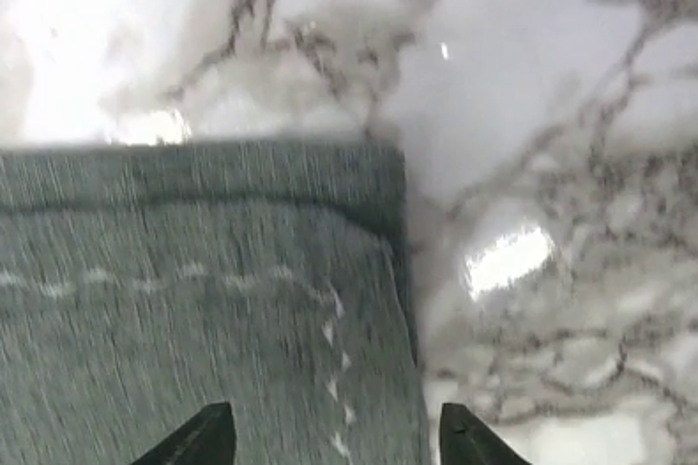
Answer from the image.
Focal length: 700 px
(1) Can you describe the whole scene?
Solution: A folded gray-green cloth with a line of pale, wavy stitching lies on a glossy white surface with gray and brown marble-like veins. Bright reflections of light show on the surface, and two dark gripper tips are visible at the bottom edge.
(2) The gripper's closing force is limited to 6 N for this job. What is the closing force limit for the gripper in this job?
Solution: 6 N
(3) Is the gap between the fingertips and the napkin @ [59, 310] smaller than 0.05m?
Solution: no
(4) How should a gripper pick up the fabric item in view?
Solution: Pinch it gently at an edge or corner and lift slowly so the layers stay together.
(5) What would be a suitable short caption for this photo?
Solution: Folded gray-green cloth on a marbled surface
